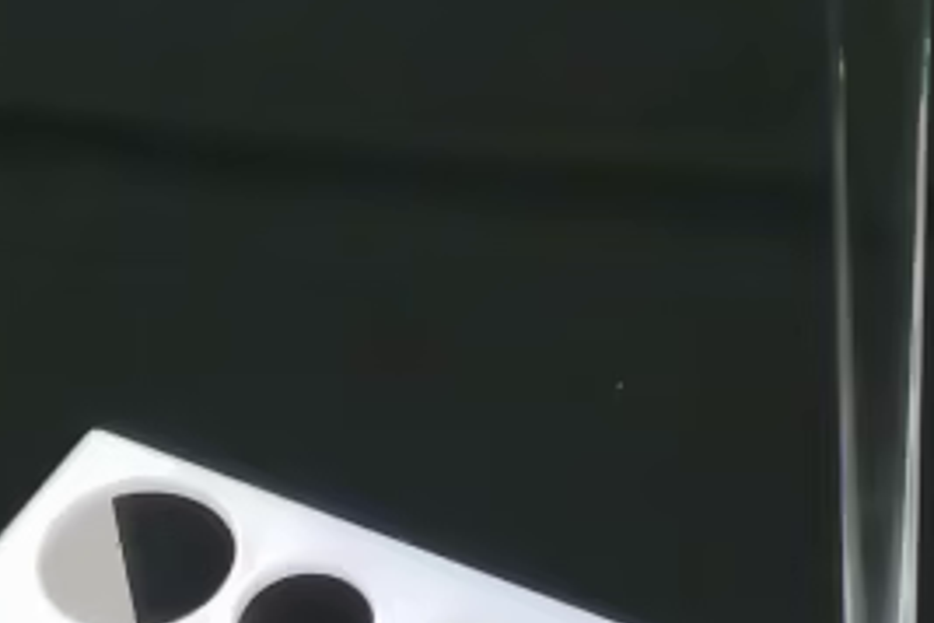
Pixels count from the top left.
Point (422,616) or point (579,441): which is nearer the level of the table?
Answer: point (579,441)
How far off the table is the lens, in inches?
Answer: 14.3
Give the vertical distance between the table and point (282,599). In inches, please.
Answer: 3.2
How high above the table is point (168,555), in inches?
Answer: 2.5
